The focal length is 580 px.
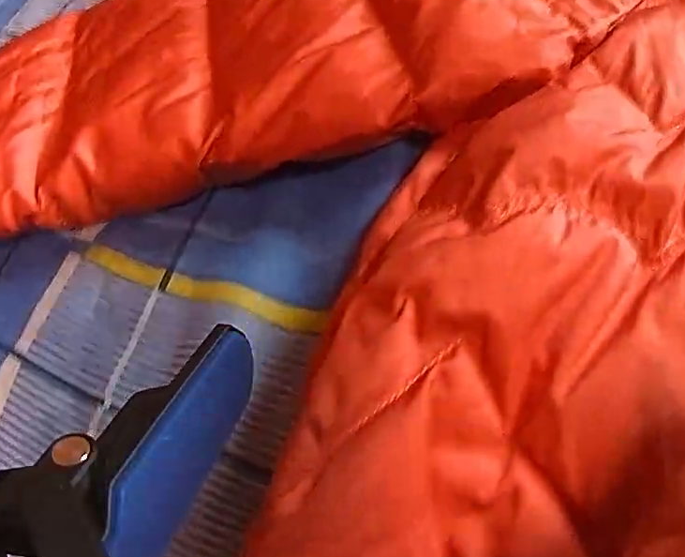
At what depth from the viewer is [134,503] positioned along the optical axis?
0.257ft

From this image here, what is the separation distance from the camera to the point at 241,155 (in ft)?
0.58

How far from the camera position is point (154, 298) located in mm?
182

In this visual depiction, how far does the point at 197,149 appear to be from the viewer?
17.9 centimetres

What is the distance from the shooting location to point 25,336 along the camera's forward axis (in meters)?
0.18

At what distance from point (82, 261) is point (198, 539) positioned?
0.10 m

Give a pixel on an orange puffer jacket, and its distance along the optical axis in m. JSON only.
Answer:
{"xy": [580, 200], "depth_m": 0.135}

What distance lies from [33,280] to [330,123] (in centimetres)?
12.3

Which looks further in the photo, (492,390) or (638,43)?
(638,43)

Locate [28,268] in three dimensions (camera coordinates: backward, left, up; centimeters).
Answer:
(-19.3, 11.8, -0.2)

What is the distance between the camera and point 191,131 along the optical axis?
7.16 inches

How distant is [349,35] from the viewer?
0.609 ft

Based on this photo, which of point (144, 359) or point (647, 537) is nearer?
point (647, 537)

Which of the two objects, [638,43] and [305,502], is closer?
[305,502]

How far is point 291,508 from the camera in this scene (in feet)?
0.34

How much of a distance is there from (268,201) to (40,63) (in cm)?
13.8

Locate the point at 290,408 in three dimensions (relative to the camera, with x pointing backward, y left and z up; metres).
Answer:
(-0.158, 0.015, -0.036)

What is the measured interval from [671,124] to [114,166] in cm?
18.0
